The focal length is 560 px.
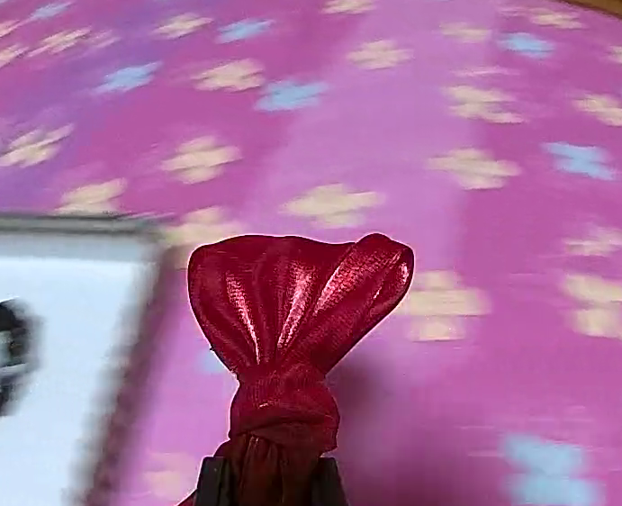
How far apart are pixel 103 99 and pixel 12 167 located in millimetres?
89

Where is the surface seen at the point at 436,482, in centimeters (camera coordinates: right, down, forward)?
(5.4, 9.4, 21.4)

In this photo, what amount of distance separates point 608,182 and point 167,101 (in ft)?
1.02

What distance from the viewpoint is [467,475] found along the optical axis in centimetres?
21.5

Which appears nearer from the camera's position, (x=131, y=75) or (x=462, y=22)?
(x=131, y=75)

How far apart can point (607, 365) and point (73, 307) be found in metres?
0.28

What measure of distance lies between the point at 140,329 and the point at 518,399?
0.18m

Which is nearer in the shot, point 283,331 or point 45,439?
point 283,331

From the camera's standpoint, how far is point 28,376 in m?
0.24

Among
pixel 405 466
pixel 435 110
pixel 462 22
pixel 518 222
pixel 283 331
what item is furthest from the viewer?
pixel 462 22

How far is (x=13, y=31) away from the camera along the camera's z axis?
0.51 m

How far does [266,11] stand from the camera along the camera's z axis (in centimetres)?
47.4

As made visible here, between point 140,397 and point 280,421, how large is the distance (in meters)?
0.15

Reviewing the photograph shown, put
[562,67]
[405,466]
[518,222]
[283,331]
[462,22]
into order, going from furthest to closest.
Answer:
[462,22] > [562,67] > [518,222] > [405,466] > [283,331]

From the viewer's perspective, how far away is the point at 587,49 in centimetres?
43.9

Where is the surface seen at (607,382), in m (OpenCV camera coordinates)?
(0.147, 0.058, 0.240)

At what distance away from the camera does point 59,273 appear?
284 mm

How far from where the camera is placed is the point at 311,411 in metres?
0.11

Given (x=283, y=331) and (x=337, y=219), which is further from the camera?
(x=337, y=219)

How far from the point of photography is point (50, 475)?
21.3cm

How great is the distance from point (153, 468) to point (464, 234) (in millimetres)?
200

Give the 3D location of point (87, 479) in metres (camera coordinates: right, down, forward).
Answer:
(-0.096, 0.096, 0.211)

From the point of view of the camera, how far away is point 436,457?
0.22 meters
